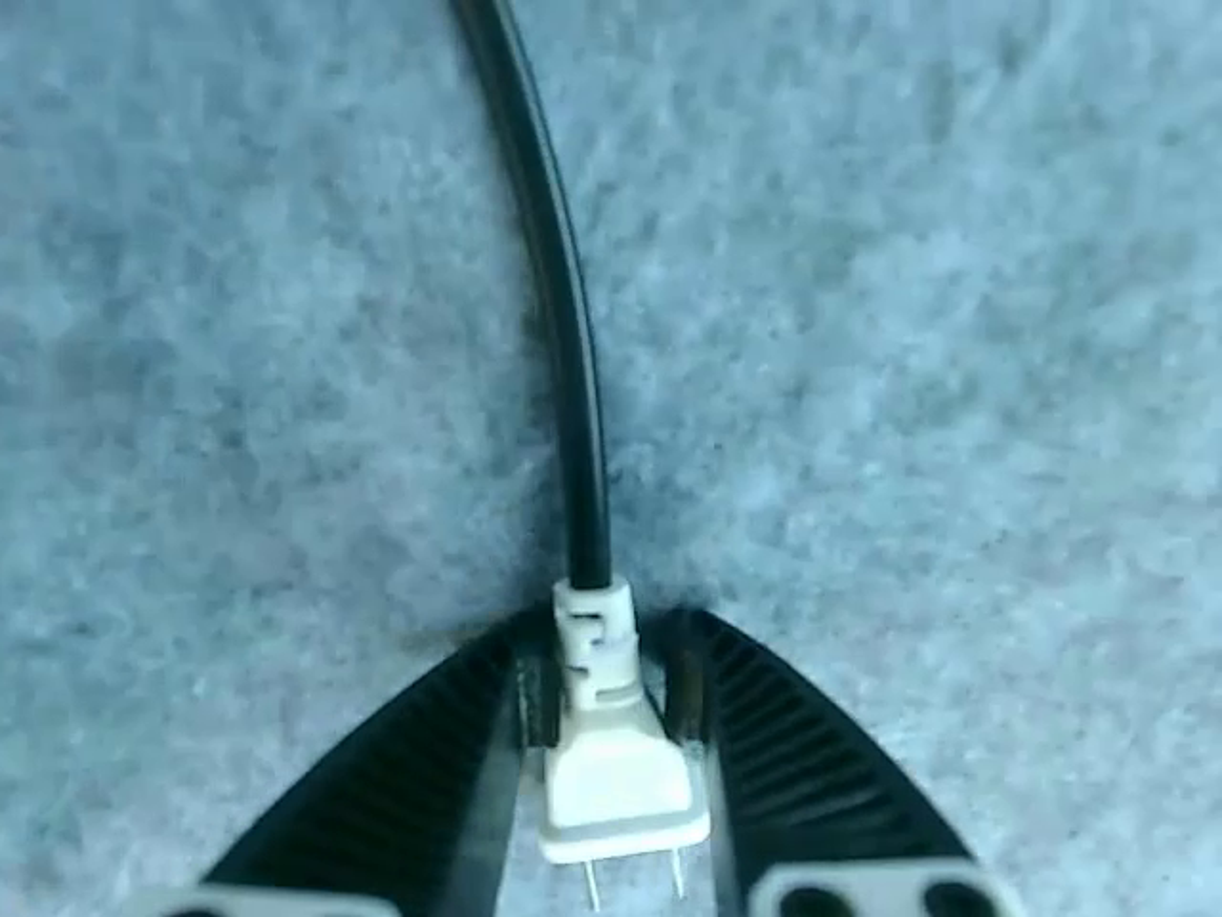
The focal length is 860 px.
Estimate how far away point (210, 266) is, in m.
0.095
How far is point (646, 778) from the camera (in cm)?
11.0
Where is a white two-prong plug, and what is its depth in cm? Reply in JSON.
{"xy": [625, 791], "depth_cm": 11.0}
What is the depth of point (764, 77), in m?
0.093
